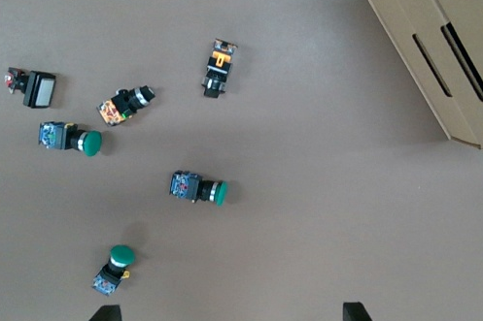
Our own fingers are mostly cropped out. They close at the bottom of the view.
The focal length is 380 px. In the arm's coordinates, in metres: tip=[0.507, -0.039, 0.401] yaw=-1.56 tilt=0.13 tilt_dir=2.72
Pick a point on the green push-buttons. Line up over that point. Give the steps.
Green push-buttons: at (200, 190)
Where the gripper would land: (262, 151)
Offset right in the picture ≈ -0.090 m
Offset up in the picture ≈ -0.054 m
Picture right, in the arm's axes = (cos(yaw), sin(yaw)) = (cos(-1.56), sin(-1.56)) = (0.011, -1.000)
Picture up, in the arm's axes = (-sin(yaw), cos(yaw)) = (1.000, 0.011)
Move = offset right * picture right + offset up * picture up = -0.090 * (0.011, -1.000) + (-0.054) * (1.000, 0.011) = (-0.055, 0.089) m
Target = tip + move = (0.507, -0.039) + (-0.055, 0.089) = (0.452, 0.050) m
Length of the move = sqrt((-0.055)^2 + 0.089^2) = 0.105 m
Lined up already (within 0.02 m)? 0.105 >= 0.02, so no
